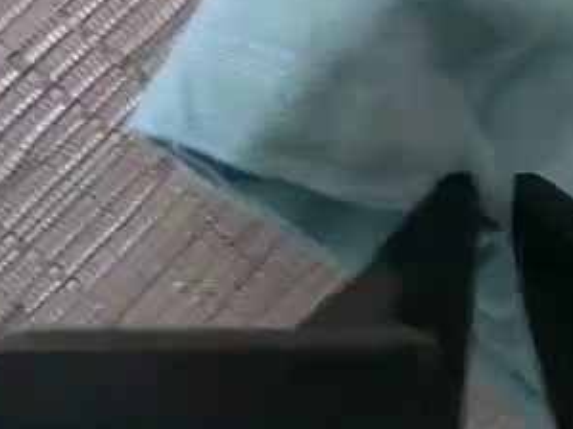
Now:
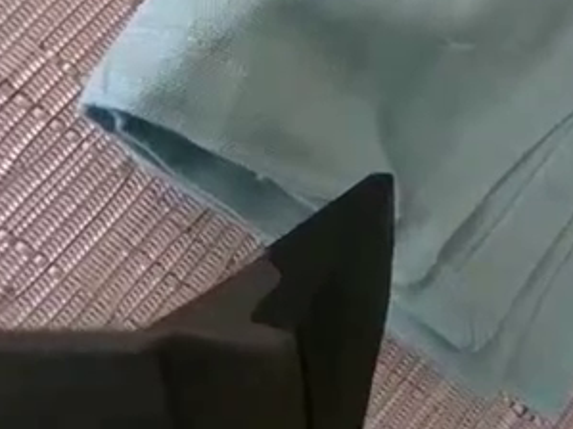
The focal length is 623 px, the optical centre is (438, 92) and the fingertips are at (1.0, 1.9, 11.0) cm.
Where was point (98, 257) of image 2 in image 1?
[126, 271]
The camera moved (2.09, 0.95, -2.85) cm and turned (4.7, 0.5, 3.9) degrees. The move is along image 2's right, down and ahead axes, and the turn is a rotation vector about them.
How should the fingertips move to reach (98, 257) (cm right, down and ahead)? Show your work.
Same point in image 1: (126, 271)
Lens distortion: small
Without the rotation = (126, 271) rotated by (-4.7, -0.5, -3.9) degrees = (125, 351)
Parallax in y = 351 - 257 = 94 px
Pixels from centre = 351 - 92 = 259 px
Depth = (focal length * move down - pixels from centre * move ahead) / parallax = (623 * 0.95 - 259 * (-2.85)) / 94 = (591.85 - (-738.15)) / 94 = 1330 / 94 = 14.1 cm
Right of the camera = (x - centre x) * depth / focal length = (98 - 438) * 14.1 / 623 = -7.7 cm
Down from the camera = (y - centre y) * depth / focal length = (257 - 92) * 14.1 / 623 = 3.7 cm
Offset = (right, down, depth) - fingertips = (-7.7, 3.7, 14.1) - (1.0, 1.9, 11.0) = (-8.7, 1.8, 3.1) cm
Between the fingers? no
